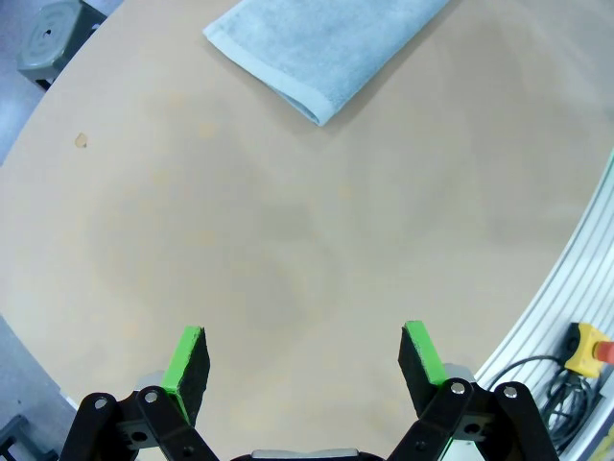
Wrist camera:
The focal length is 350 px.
**For this image, is the spot at (531, 185) less than 0.6 metres away from the camera?**
Yes

**Measure how far the spot at (201, 109) and the spot at (221, 122) are from each other. I need it in m.**
0.026 metres

**Depth reading at the spot at (221, 122)? I need it in m.**
0.320 metres

**Where along the depth axis is the spot at (438, 167), counting from the camera? I need it in m.**
0.323 metres

**Work out how far the spot at (157, 291) is from the camera's viewpoint. I need it in m.**
0.322 metres

**Length of the straight line joining the spot at (438, 167) and the spot at (157, 291)? I need it in m.**
0.305 metres

